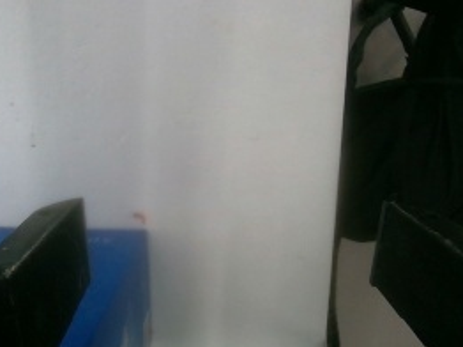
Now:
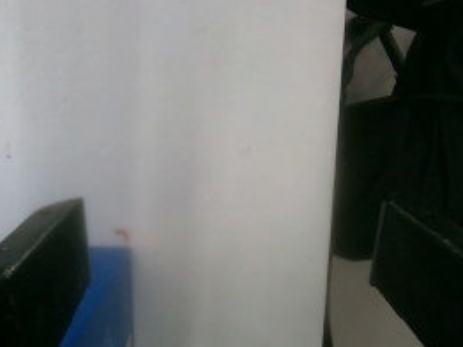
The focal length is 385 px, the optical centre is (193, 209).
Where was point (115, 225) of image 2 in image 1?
[133, 209]
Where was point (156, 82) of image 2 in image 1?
[170, 73]
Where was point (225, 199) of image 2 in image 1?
[236, 183]
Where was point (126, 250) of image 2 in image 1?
[143, 232]
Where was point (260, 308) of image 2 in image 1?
[269, 286]
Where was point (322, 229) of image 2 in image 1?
[328, 211]
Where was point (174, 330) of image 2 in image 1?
[188, 306]
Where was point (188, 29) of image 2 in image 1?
[200, 22]
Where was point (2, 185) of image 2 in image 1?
[27, 172]
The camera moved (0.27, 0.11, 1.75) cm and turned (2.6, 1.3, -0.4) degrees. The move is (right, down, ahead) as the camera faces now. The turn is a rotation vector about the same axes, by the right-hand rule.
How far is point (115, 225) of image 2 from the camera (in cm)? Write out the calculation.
In image 1: (133, 209)
Lens distortion: small
Corrected for the turn = (133, 209) rotated by (-2.6, -1.3, 0.4) degrees = (124, 226)
Shift in x = 124 - 115 = 9 px, too small to triangulate
Depth by eye ≈ 26.8 cm
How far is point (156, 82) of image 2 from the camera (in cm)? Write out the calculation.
In image 1: (170, 73)
Lens distortion: small
Corrected for the turn = (170, 73) rotated by (-2.6, -1.3, 0.4) degrees = (163, 92)
Shift in y = 92 - 82 = 10 px
Pixels from centre = 92 - 209 = -117 px
Depth = (focal length · move down - pixels from centre · move ahead) / shift = (385 · 0.11 - (-117) · 1.75) / 10 = (42.35 - (-204.75)) / 10 = 247.1 / 10 = 24.7 cm
